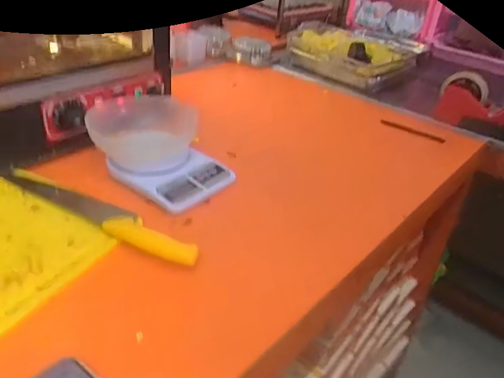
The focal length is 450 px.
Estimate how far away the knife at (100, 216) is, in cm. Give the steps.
Opposite edges: (12, 170), (196, 261)
True size across the view ≈ 27.6 cm
Size in pixels = √((196 − 12)² + (261 − 170)²) = 205 px
Distance = focal length × true size / size in pixels = 450 × 27.6 / 205 = 60.6 cm
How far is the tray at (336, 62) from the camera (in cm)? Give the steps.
Opposite edges: (286, 36), (415, 66)
True size across the view ≈ 34.2 cm
Size in pixels = √((415 − 286)² + (66 − 36)²) = 132 px
Distance = focal length × true size / size in pixels = 450 × 34.2 / 132 = 116.6 cm
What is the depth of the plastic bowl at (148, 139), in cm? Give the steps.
Opposite edges: (85, 126), (198, 126)
True size across the view ≈ 19.0 cm
Size in pixels = 198 − 85 = 113 px
Distance = focal length × true size / size in pixels = 450 × 19.0 / 113 = 75.7 cm
